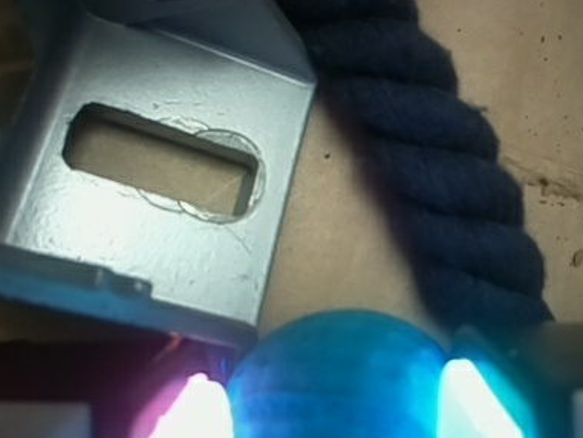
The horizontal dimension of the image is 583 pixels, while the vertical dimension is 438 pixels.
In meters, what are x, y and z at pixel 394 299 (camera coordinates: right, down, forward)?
(0.016, 0.012, 0.077)

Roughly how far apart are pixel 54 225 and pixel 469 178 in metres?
0.057

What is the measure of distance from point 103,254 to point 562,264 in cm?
7.3

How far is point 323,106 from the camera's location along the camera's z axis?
0.261 feet

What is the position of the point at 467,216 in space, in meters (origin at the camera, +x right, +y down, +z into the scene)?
(0.025, 0.000, 0.071)

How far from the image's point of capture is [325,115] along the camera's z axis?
0.261 ft

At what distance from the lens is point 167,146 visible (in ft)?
0.241

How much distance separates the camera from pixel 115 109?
71mm

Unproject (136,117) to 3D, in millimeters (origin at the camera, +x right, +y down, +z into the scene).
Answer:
(-22, -14, 72)

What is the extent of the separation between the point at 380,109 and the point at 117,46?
38 millimetres

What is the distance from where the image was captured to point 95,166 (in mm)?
71

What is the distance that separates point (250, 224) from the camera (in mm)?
74

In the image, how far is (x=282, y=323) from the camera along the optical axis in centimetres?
7.4

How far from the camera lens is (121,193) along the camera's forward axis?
0.234ft

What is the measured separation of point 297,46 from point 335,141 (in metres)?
0.016

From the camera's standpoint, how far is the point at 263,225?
74 mm

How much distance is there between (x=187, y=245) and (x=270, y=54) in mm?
30

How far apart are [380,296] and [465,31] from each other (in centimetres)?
4.9
